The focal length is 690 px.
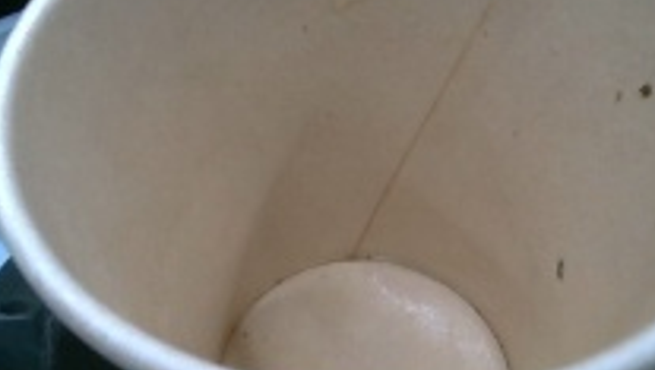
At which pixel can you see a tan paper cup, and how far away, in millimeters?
[387,162], 128 millimeters

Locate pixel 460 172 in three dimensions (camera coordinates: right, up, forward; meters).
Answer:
(0.023, 0.002, 0.120)

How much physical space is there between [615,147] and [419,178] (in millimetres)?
48

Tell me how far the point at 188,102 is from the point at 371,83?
3.1 cm

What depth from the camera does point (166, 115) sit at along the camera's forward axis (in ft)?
0.296

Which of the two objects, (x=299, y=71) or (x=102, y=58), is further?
(x=299, y=71)

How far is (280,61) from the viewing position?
0.101 m

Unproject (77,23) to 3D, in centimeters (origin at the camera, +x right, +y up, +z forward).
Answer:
(-2.7, 1.7, 7.2)

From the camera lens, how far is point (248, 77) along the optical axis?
0.325ft

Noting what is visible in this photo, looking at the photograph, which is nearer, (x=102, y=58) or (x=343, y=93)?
(x=102, y=58)

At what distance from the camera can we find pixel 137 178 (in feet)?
0.288

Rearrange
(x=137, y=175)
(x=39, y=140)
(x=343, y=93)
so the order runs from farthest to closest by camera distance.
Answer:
(x=343, y=93) > (x=137, y=175) > (x=39, y=140)

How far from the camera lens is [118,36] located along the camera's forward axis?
79 millimetres

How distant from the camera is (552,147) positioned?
9.5 centimetres

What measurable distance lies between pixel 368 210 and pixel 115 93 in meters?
0.070

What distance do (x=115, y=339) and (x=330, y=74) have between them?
0.223 ft

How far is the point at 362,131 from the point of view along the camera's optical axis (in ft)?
0.397

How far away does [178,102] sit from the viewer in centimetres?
9.2
